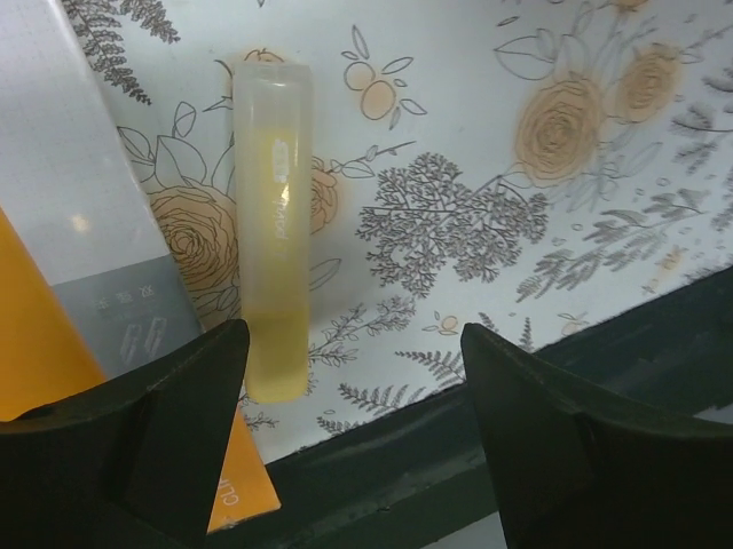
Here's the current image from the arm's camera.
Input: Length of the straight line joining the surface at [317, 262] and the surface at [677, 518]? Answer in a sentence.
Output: The distance separating the surface at [317, 262] and the surface at [677, 518] is roughly 13.2 centimetres.
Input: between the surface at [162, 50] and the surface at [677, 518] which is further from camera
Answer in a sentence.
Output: In this photo, of the surface at [162, 50] and the surface at [677, 518], the more distant one is the surface at [162, 50].
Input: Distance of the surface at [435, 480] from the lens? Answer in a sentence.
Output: From the lens, the surface at [435, 480] is about 25.4 centimetres away.
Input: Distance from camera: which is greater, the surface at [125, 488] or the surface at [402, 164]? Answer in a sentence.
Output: Between the surface at [125, 488] and the surface at [402, 164], the greater distance from the camera belongs to the surface at [402, 164].
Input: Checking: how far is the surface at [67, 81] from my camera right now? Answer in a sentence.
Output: As far as I can tell, the surface at [67, 81] is 11.0 centimetres from the camera.
